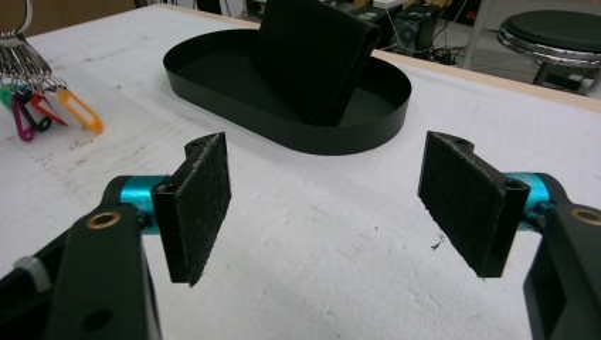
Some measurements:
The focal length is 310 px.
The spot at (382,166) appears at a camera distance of 251 mm.
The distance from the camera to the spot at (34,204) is 230 mm.
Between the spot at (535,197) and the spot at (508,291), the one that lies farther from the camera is the spot at (508,291).
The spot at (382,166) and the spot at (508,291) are 118 mm apart.
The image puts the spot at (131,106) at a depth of 335 mm.
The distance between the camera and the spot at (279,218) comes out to 213 mm.
